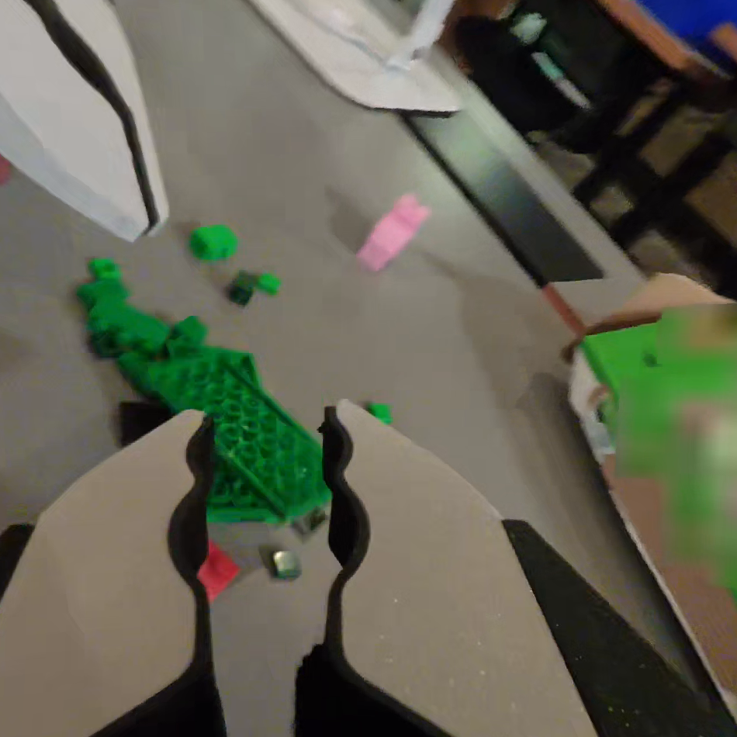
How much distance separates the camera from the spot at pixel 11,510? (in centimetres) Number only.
14.2
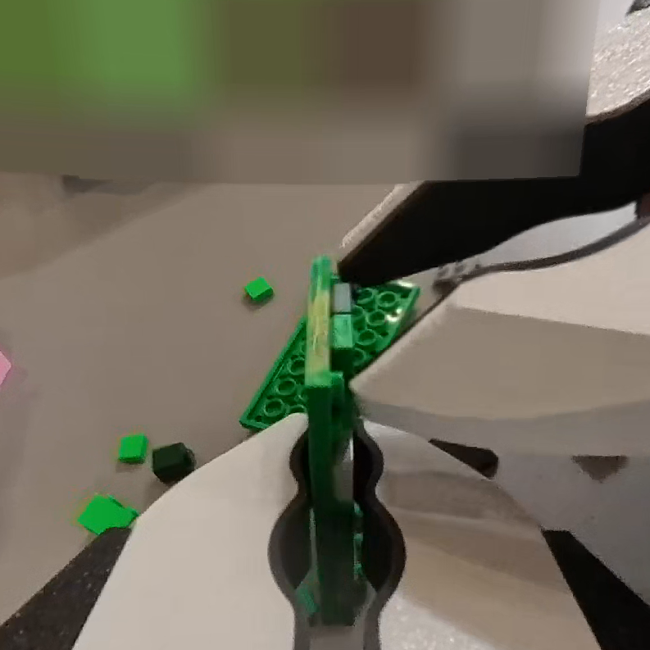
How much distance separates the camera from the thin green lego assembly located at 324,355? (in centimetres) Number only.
9.1
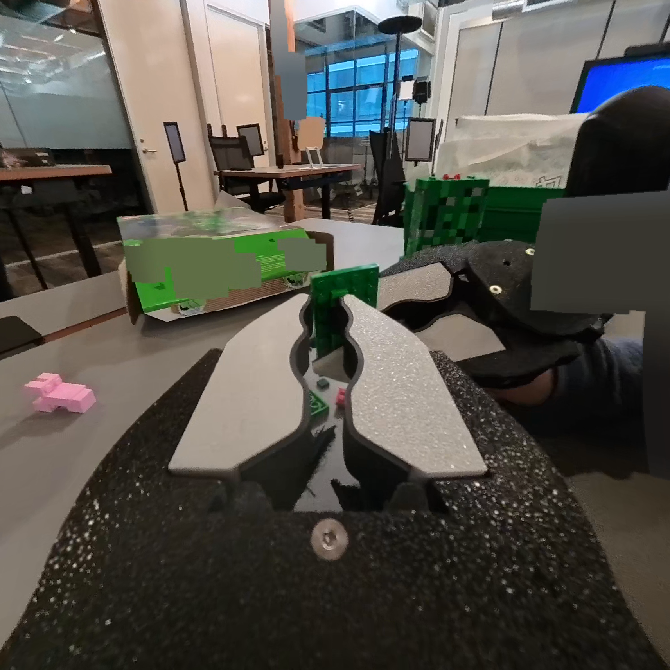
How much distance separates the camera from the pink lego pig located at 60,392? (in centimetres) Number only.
23.3
